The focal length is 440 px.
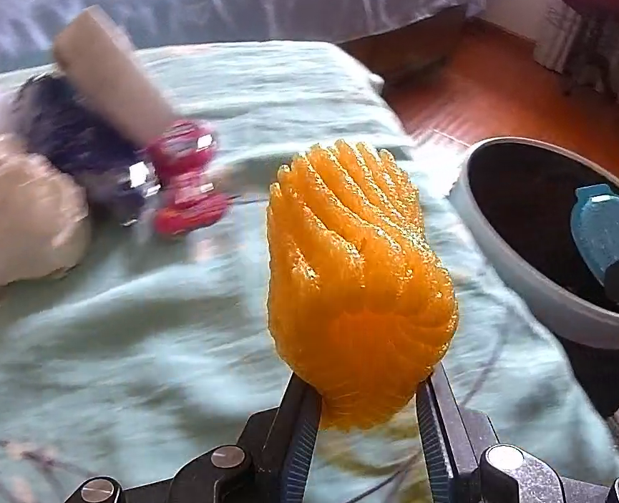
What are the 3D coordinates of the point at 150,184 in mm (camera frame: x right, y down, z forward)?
(-78, -32, 205)

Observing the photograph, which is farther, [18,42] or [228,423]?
[18,42]

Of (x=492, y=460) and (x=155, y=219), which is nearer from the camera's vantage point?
(x=492, y=460)

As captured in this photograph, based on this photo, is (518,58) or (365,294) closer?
(365,294)

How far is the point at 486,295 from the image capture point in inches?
7.37

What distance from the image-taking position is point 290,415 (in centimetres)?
9.3

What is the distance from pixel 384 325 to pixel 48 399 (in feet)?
0.437

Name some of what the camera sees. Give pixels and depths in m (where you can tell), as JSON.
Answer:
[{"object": "white wad", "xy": [21, 223], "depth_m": 0.156}, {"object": "teal bedspread", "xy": [99, 352], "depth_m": 0.158}, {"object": "orange foam fruit net", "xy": [361, 280]}, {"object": "bin", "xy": [500, 252], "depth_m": 0.238}, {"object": "white roll", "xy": [114, 80], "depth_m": 0.190}, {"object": "dark blue wrapper", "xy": [71, 130], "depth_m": 0.194}]

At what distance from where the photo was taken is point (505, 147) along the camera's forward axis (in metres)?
0.340

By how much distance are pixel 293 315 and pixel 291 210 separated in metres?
0.027

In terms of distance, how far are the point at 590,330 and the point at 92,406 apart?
0.255 m

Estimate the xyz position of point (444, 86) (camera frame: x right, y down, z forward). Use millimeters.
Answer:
(495, -628, 1528)

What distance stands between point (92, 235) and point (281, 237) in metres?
0.146

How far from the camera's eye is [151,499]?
0.071 meters

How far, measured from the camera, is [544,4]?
6.328 feet

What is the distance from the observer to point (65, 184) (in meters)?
0.168

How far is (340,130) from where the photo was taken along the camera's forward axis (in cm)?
28.1

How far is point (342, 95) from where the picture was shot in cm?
31.7
